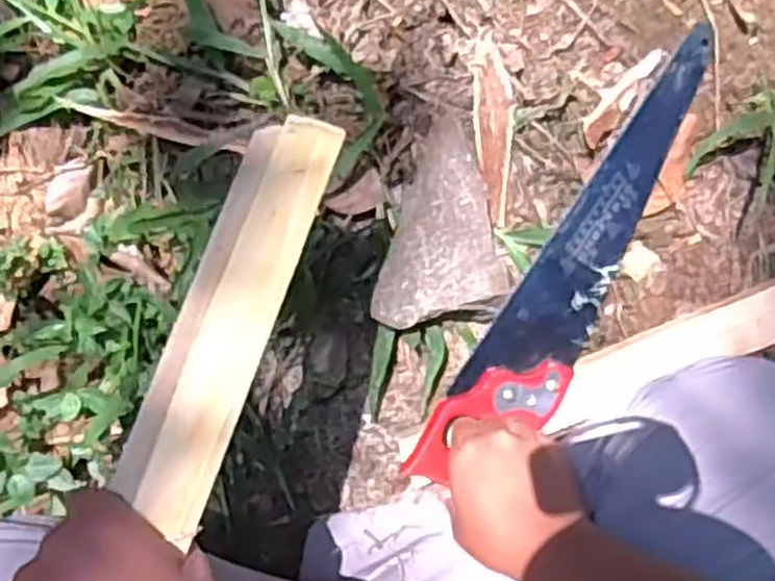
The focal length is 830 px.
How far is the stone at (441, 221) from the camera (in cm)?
71.2
